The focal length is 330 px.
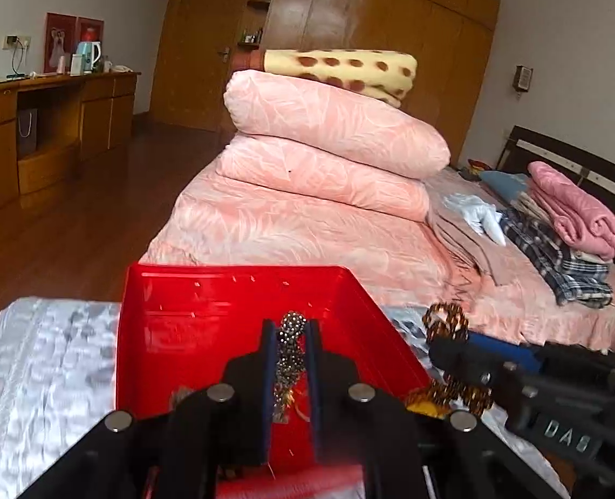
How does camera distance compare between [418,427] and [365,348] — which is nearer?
[418,427]

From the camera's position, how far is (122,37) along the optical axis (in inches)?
92.09

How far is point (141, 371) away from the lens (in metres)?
0.265

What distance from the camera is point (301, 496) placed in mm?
196

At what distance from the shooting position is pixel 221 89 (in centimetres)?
340.2

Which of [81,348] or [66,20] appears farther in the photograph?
[66,20]

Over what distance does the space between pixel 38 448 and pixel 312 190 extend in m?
0.844

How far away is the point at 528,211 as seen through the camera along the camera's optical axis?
1.066 meters

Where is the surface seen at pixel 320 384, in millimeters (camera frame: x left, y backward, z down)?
(-4, -88, 38)

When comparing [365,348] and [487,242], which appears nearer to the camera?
[365,348]

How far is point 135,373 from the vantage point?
250 mm

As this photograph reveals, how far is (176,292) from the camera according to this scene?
332 millimetres

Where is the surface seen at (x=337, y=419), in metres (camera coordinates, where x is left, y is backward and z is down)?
(-0.008, -0.076, 0.043)

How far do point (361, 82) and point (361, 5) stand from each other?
2658 mm

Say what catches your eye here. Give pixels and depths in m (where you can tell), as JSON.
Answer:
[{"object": "silver patterned cloth", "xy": [35, 382], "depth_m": 0.205}, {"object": "silver beaded chain", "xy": [292, 354]}, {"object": "red plastic box", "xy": [191, 327], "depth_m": 0.335}]

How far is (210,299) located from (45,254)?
1151 mm

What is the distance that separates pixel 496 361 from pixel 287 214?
28.01 inches

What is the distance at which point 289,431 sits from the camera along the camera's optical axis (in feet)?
0.843
